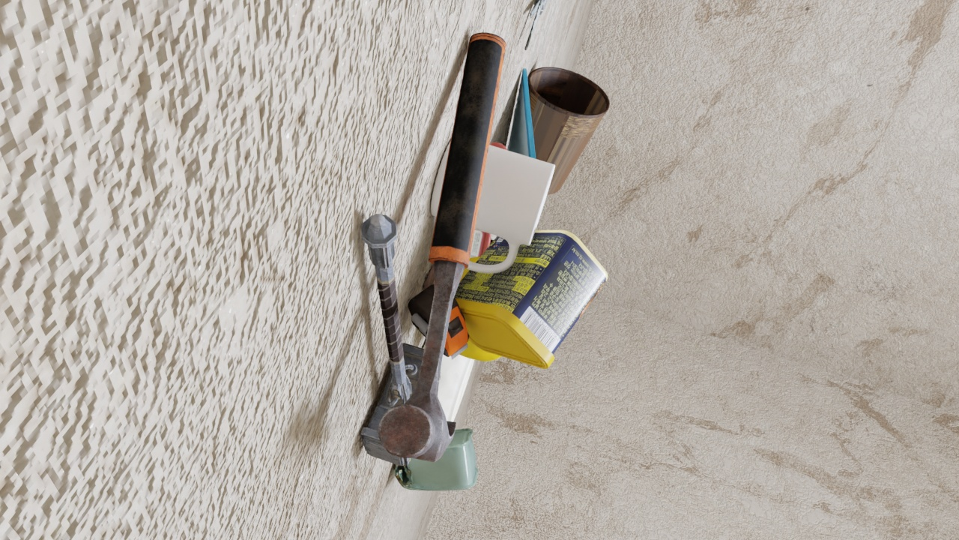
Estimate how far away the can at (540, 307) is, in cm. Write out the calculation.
Opposite edges: (460, 282), (605, 281)
Actual size parallel to the image plane: about 13.7 cm
Size in the image = sqrt((605 - 460)^2 + (282 - 281)^2) = 145 px
Focal length: about 690 px
Depth = focal length * actual size / size in the image = 690 * 13.7 / 145 = 65.2 cm
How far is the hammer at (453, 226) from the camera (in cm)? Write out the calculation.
Opposite edges: (472, 37), (413, 459)
Actual size parallel to the image plane: about 30.8 cm
Size in the image = sqrt((472 - 413)^2 + (459 - 37)^2) = 426 px
Depth = focal length * actual size / size in the image = 690 * 30.8 / 426 = 49.9 cm
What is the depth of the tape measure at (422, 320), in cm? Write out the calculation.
Opposite edges: (414, 296), (466, 348)
Actual size parallel to the image plane: about 6.7 cm
Size in the image = sqrt((466 - 414)^2 + (348 - 296)^2) = 74 px
Depth = focal length * actual size / size in the image = 690 * 6.7 / 74 = 62.5 cm
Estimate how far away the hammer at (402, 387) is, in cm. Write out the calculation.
Opposite edges: (382, 215), (412, 457)
Actual size parallel to the image plane: about 18.4 cm
Size in the image = sqrt((412 - 382)^2 + (457 - 215)^2) = 244 px
Depth = focal length * actual size / size in the image = 690 * 18.4 / 244 = 52.0 cm
